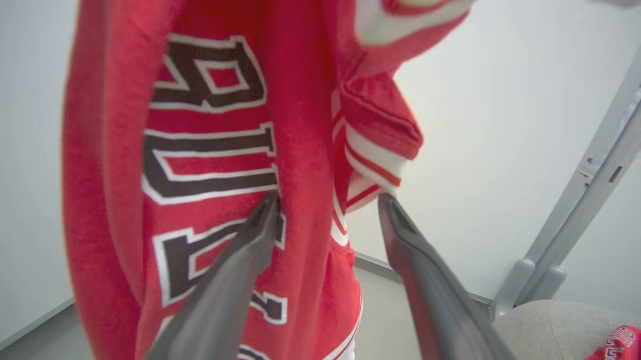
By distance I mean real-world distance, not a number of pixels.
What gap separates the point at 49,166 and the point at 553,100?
0.957 m

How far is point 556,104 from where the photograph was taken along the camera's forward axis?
0.454 meters

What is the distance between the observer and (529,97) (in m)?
0.467

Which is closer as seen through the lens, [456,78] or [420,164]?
[456,78]

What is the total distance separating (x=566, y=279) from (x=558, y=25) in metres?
0.556

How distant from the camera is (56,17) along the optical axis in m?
0.386

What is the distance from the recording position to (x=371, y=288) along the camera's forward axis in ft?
2.390

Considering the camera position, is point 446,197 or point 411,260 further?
point 446,197

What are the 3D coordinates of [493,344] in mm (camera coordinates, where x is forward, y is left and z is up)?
(52, -38, -36)

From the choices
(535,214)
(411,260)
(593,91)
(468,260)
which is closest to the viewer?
(411,260)

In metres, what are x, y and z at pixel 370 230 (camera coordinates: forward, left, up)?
(0.709, -0.144, -0.148)

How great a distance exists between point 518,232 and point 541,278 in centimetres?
13.6

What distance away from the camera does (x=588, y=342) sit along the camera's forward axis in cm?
27.8

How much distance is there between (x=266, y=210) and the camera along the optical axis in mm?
95

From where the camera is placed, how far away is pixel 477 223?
58.9 cm

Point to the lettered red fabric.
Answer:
(210, 150)

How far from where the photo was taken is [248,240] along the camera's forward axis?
0.081 metres

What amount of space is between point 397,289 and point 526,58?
2.133ft
